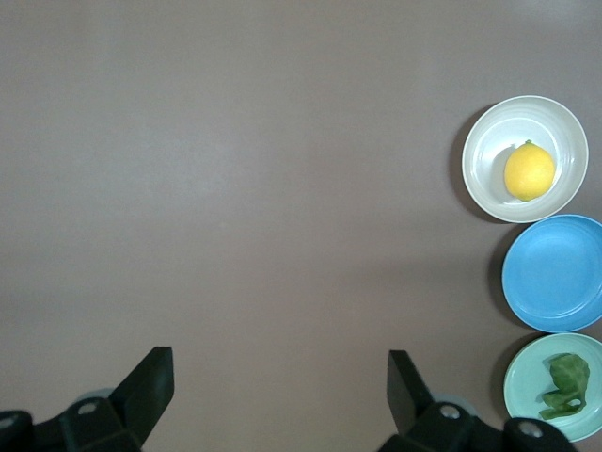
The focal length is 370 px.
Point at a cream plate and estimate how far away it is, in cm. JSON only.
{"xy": [489, 152], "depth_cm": 58.7}
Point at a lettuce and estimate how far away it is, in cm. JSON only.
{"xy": [566, 384], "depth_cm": 60.7}
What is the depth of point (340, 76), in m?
0.581
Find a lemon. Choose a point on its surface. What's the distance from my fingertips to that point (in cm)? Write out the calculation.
Where the fingertips would meet: at (281, 368), depth ~ 16.4 cm
Lemon: at (529, 171), depth ~ 53.5 cm
Ahead = object depth - fingertip depth = 53.5 - 16.4 = 37.1 cm
Right of the fingertips ~ 34.3 cm
Down from the fingertips ~ -14.8 cm
Straight-line distance = sqrt(ahead**2 + right**2 + down**2) = sqrt(37.1**2 + 34.3**2 + (-14.8)**2) = 52.6 cm
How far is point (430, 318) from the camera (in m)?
0.625
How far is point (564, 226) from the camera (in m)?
0.594
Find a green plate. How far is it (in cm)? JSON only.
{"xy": [522, 378], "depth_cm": 62.7}
